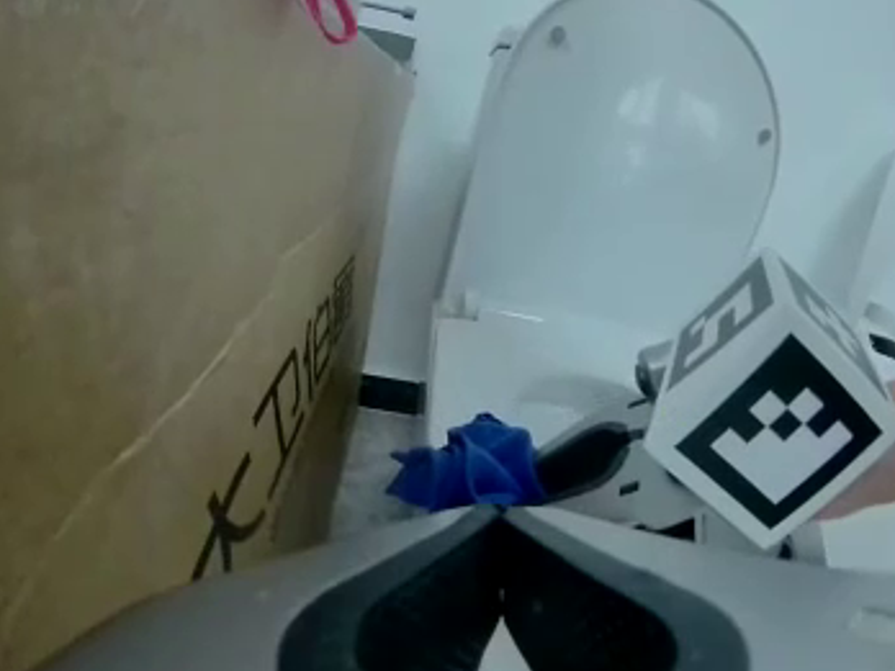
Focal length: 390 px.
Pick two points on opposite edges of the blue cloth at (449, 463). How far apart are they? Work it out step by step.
Physical size: about 7.6 cm
Opposite edges: (403, 467), (533, 457)
Apparent size = sqrt((533 - 403)^2 + (467 - 457)^2) = 130 px
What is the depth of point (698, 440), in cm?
11.1
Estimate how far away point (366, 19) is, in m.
0.492
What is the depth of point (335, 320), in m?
0.366
